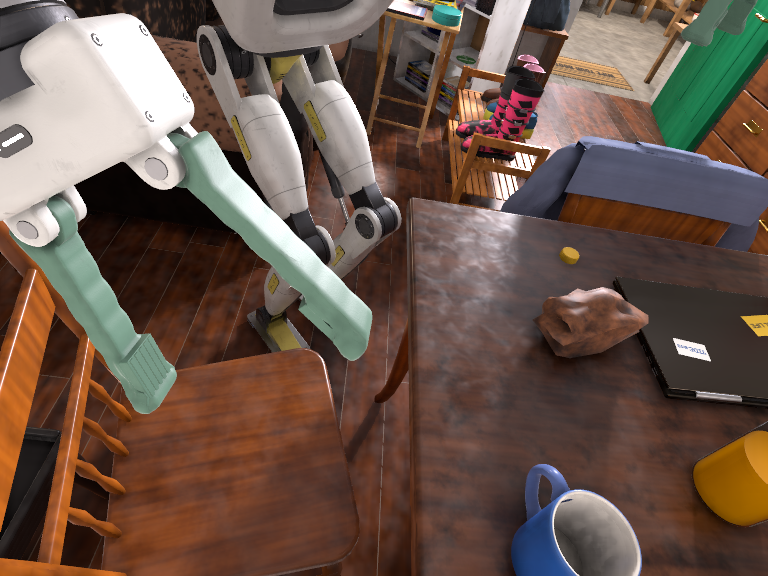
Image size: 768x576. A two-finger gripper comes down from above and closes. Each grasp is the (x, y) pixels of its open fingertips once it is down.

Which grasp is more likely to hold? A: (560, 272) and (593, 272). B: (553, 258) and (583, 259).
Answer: B

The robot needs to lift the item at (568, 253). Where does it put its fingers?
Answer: [[554, 249], [582, 265]]

